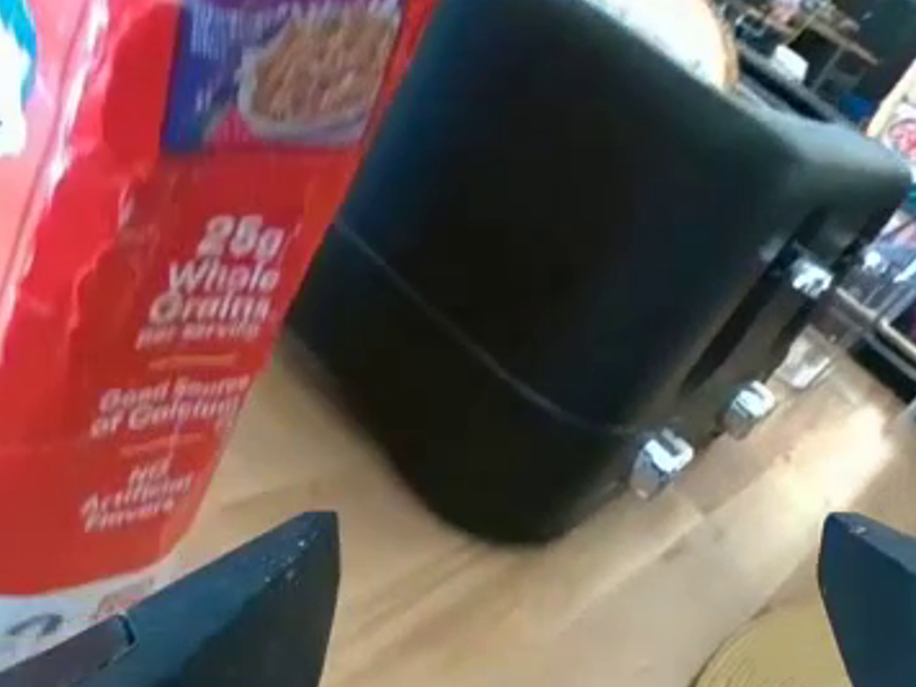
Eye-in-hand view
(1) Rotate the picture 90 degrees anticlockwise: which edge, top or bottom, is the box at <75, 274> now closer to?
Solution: bottom
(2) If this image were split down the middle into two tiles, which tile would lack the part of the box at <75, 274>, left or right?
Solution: right
